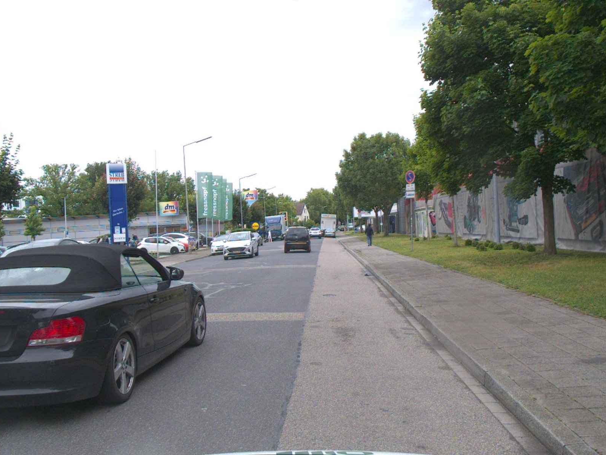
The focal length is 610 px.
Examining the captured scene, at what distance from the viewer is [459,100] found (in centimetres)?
1770

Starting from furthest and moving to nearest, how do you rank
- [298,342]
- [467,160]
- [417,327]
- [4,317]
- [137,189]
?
[137,189] → [467,160] → [417,327] → [298,342] → [4,317]

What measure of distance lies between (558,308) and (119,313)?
22.6ft

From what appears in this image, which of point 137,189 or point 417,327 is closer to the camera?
point 417,327

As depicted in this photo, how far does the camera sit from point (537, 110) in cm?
1074

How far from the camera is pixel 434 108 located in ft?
62.8

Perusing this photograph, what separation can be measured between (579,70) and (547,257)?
8.95 meters

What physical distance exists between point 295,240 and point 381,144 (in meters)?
26.2

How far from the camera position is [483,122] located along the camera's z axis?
1709 centimetres

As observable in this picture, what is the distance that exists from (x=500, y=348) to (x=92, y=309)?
4.59m

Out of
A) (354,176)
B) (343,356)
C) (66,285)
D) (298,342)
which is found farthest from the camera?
(354,176)

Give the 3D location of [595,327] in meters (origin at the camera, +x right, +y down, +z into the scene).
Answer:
(3.72, 1.21, 7.85)

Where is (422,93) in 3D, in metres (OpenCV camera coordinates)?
(3.69, -3.95, 18.99)

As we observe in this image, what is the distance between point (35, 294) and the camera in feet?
15.4

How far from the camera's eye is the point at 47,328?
4495 millimetres

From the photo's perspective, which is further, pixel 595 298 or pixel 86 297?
pixel 595 298

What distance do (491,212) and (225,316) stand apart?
83.7 feet

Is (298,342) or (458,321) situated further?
(458,321)

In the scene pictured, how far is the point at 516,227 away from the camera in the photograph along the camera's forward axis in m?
28.8

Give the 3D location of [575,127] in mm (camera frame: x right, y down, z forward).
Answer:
(4694, -1643, 10619)

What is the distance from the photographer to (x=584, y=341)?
7066mm

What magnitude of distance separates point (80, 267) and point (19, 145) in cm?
2316

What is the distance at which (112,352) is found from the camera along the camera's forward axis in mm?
5201
